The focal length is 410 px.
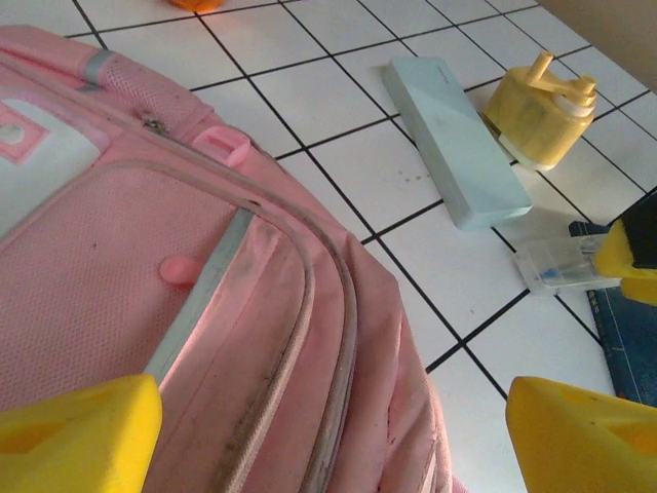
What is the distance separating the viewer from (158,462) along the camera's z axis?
0.507 ft

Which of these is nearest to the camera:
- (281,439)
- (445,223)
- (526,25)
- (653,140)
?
(281,439)

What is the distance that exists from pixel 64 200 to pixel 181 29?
0.864 feet

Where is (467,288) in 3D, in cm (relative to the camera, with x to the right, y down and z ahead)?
(10.7, 3.0, 30.8)

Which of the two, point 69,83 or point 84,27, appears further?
point 84,27

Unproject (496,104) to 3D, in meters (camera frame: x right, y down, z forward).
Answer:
(0.165, -0.140, 0.392)

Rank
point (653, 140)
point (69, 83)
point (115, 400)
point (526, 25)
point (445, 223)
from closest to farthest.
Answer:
point (115, 400) → point (69, 83) → point (445, 223) → point (653, 140) → point (526, 25)

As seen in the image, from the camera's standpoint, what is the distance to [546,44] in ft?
1.78

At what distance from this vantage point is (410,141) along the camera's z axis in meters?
0.38

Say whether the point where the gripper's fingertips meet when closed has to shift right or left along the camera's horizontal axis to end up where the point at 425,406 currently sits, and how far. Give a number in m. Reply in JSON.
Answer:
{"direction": "right", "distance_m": 0.044}

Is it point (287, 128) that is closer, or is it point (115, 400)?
point (115, 400)

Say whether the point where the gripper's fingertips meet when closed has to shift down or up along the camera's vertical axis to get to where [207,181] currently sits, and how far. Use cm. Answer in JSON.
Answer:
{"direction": "up", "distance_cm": 7.4}

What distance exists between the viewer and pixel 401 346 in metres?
0.20

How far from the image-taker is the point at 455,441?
9.76 inches

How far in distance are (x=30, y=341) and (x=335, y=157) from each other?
0.828 feet

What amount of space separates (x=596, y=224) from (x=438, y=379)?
22.6cm

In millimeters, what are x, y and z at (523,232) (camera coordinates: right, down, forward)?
(170, -14, 351)

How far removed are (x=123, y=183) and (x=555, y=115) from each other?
0.34 meters

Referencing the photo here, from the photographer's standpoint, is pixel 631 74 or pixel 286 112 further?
pixel 631 74

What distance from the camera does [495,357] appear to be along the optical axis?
28.3 centimetres

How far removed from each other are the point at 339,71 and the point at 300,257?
0.28 m

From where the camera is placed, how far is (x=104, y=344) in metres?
0.18

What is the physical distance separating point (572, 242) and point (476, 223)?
0.296 feet

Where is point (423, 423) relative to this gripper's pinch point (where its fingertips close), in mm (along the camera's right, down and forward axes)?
(42, 45, 89)

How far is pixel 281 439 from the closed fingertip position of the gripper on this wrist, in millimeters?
88

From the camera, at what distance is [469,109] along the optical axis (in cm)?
38.6

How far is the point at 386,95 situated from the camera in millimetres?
411
